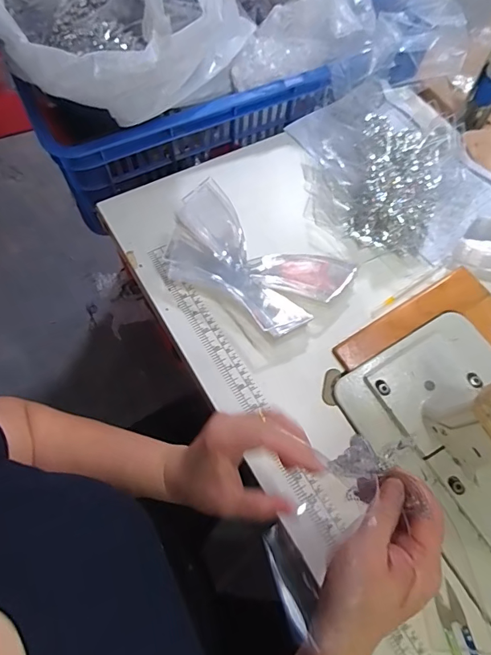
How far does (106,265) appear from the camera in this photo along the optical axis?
136.7 cm

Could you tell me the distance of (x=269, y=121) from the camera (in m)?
0.654

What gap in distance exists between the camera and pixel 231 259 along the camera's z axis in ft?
1.719

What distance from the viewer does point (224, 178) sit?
59.5 cm

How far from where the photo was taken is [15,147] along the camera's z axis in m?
1.541

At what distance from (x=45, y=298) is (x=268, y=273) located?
103.4 centimetres

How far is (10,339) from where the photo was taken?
1252 mm

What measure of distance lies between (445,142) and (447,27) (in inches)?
6.73

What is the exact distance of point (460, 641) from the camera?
377 millimetres

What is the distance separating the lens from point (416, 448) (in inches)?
17.17

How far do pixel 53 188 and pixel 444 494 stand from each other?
4.935ft

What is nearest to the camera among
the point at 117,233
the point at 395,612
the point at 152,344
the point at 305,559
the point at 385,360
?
the point at 395,612

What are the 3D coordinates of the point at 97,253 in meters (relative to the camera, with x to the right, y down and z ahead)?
(-0.466, -0.232, 1.374)

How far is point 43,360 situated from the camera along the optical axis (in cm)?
123.4

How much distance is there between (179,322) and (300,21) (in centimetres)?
46.0

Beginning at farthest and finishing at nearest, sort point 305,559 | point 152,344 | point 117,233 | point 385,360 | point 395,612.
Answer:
1. point 152,344
2. point 117,233
3. point 385,360
4. point 305,559
5. point 395,612

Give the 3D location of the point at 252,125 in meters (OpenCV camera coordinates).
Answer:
(0.011, -0.300, 0.648)

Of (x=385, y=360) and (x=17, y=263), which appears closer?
(x=385, y=360)

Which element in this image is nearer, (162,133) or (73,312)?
(162,133)

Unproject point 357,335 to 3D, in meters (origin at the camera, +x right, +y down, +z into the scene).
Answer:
(0.127, 0.009, 0.493)

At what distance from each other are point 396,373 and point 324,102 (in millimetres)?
427

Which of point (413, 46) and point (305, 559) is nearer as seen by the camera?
point (305, 559)

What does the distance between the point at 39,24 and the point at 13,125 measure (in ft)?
4.358
